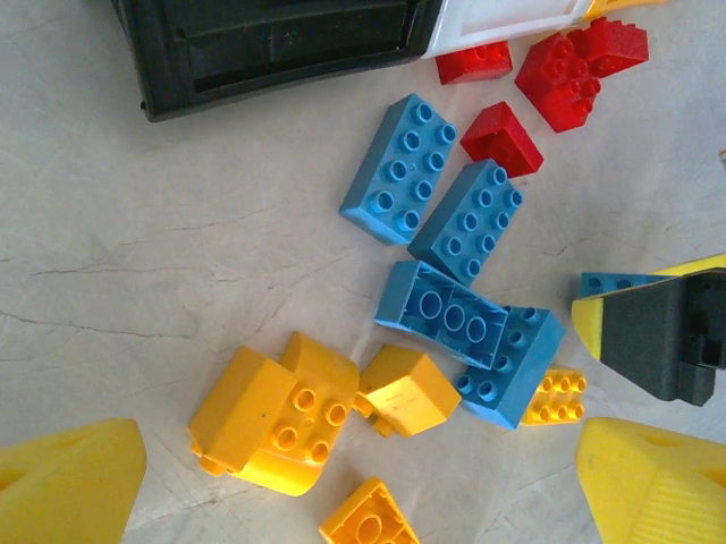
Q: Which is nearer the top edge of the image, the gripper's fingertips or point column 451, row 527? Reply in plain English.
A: The gripper's fingertips are closer to the top edge than point column 451, row 527.
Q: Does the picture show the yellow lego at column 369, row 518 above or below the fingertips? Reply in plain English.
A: The yellow lego at column 369, row 518 appears below the fingertips in the picture.
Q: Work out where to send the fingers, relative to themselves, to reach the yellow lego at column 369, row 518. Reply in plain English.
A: To touch the yellow lego at column 369, row 518, the robot must shift its gripper 0.5 cm to the right, 10.7 cm down and 5.7 cm forward.
